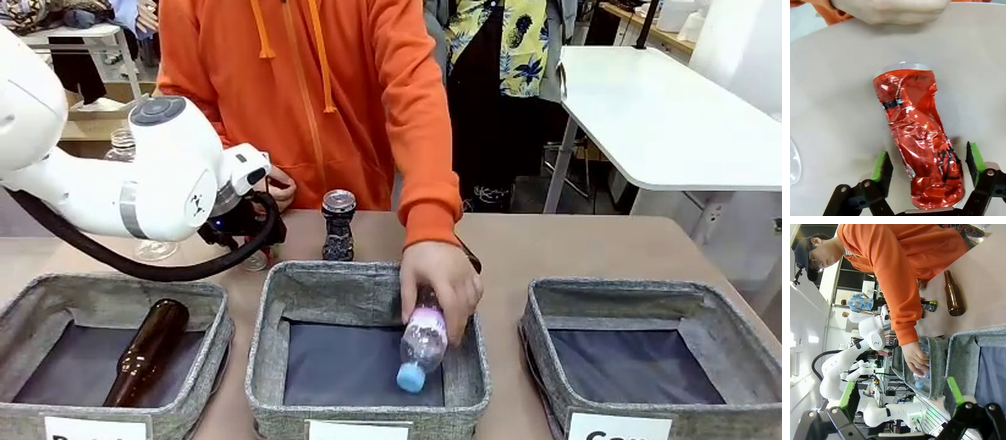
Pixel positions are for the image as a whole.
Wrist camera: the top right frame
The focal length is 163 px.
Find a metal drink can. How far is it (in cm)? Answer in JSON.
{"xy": [917, 143], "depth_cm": 12.6}
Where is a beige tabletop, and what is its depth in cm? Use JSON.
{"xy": [991, 67], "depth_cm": 17.0}
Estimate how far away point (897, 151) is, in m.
0.162
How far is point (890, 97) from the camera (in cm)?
12.7
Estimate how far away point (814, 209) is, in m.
0.153
